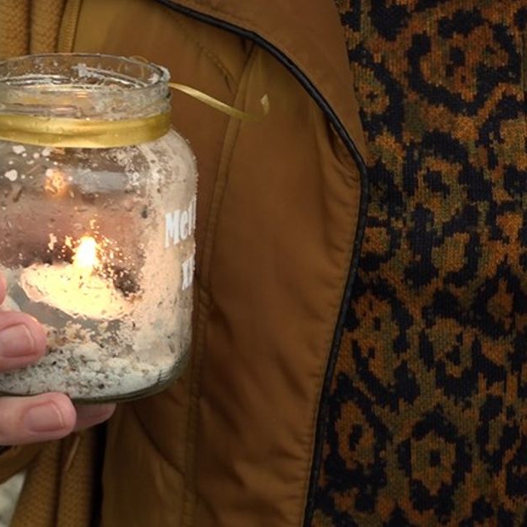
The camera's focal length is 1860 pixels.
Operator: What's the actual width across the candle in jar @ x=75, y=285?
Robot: 3.4 cm
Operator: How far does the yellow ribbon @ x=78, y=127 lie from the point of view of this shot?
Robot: 55.9 cm
